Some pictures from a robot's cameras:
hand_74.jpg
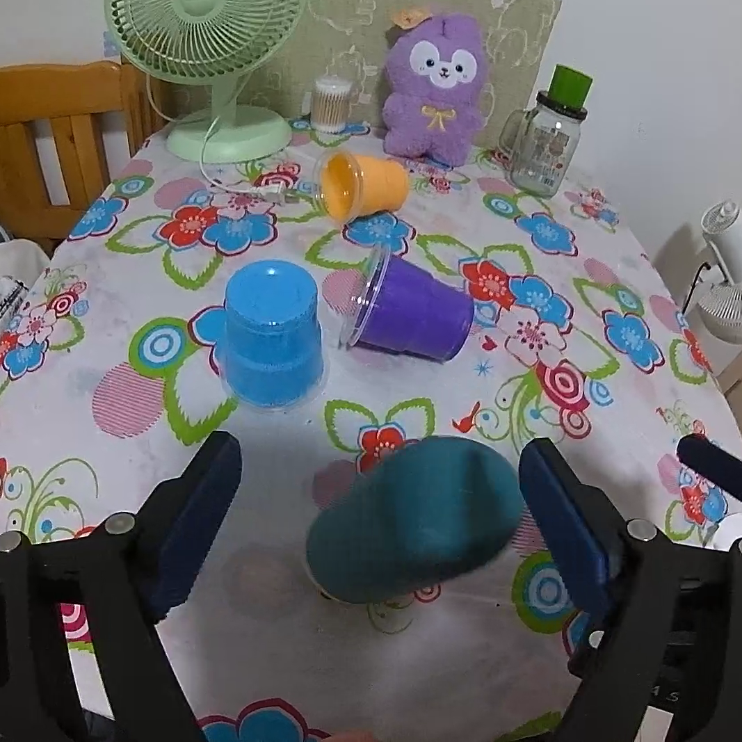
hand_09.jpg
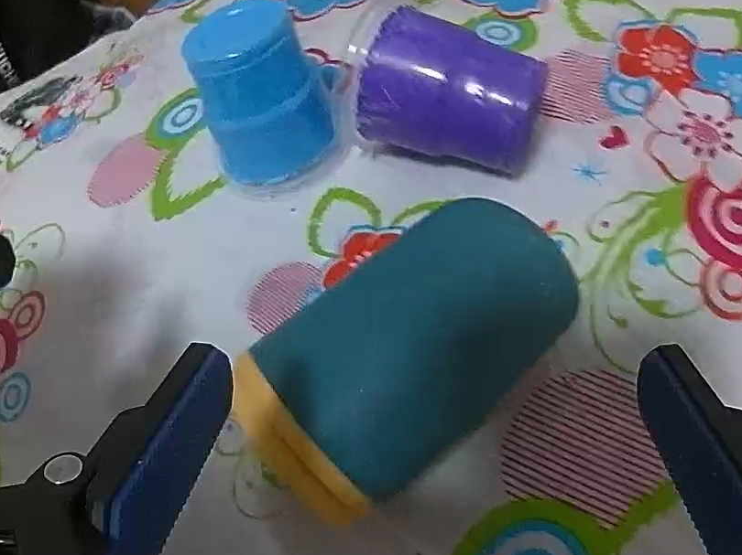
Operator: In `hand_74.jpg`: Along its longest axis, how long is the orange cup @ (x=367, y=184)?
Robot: around 9.4 cm
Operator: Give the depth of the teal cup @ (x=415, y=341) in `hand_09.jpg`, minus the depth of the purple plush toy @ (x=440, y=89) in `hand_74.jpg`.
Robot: -34.2 cm
